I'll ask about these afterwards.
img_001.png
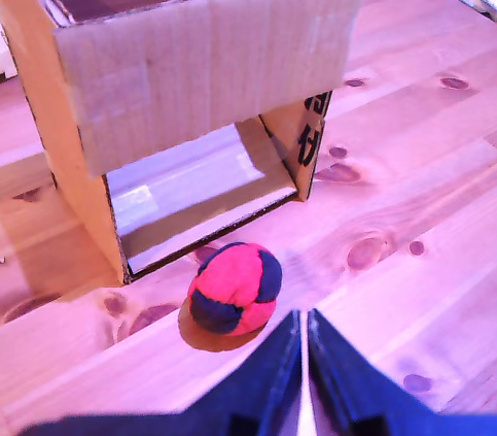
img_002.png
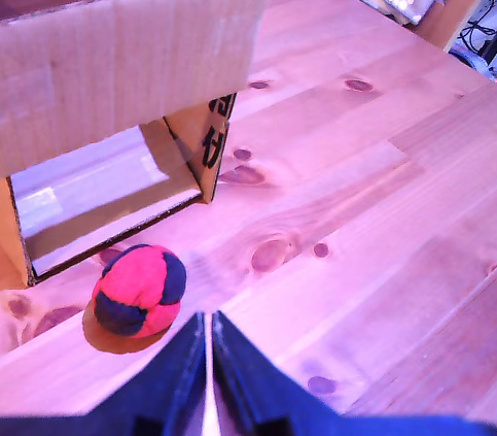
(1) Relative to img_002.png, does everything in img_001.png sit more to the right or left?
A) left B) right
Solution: B)
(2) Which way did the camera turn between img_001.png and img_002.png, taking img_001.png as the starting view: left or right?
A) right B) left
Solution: A)
